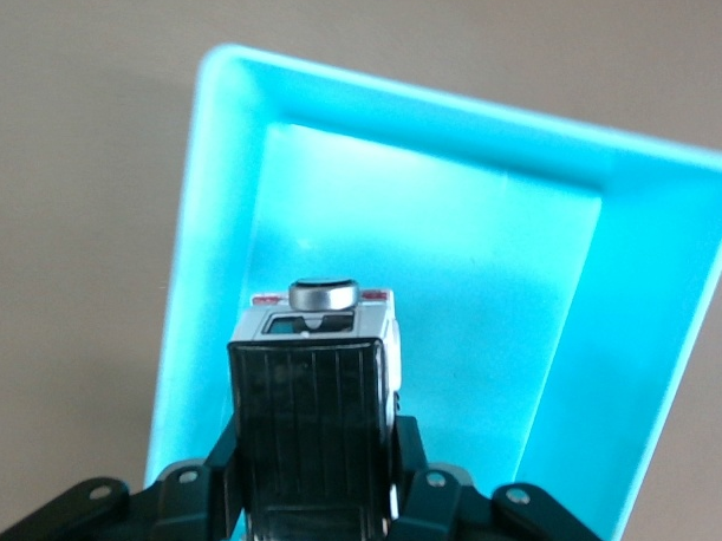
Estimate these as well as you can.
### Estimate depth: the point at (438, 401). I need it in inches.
Estimated at 12.7 in.

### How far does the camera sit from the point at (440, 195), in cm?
About 29.6 cm.

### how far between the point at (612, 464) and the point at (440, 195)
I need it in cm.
I get 18.2 cm.

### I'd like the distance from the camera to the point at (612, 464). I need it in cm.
Looks like 24.2 cm.

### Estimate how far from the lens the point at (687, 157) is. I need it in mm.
It's 190 mm away.

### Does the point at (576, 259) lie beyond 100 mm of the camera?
yes

